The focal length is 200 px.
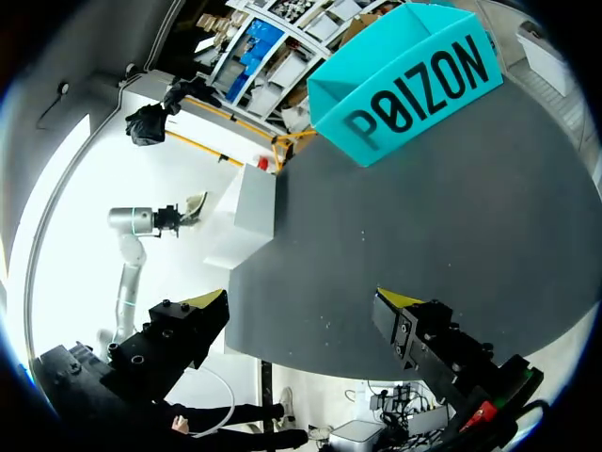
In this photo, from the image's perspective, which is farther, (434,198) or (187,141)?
(187,141)

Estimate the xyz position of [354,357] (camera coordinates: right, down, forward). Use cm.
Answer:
(9.2, 23.1, 27.7)

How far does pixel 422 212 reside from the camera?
274mm

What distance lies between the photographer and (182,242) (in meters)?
1.565

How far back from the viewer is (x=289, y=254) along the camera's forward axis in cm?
53.9

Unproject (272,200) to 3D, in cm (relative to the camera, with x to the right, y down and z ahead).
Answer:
(-10.5, -8.4, 72.2)

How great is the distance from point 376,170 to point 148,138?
1619 mm

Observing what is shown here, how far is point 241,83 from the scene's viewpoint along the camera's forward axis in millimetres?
1813

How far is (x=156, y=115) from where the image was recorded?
43.24 inches

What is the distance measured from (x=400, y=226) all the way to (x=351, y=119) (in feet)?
0.659

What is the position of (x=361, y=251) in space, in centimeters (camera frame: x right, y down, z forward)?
(11.2, 5.3, 35.2)

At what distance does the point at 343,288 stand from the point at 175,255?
5.399 feet

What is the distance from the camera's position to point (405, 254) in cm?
27.8

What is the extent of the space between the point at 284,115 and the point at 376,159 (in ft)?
7.767

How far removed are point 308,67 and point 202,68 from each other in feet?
4.902

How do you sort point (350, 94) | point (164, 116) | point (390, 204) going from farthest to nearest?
1. point (164, 116)
2. point (390, 204)
3. point (350, 94)

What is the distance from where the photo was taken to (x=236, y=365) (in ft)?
4.535

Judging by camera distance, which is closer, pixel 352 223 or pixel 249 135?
pixel 352 223

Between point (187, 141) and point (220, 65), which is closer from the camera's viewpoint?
point (187, 141)

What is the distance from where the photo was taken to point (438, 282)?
0.719 feet

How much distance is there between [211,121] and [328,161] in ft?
6.732

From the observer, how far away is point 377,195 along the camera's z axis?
361mm

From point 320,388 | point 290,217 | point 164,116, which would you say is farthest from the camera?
point 164,116
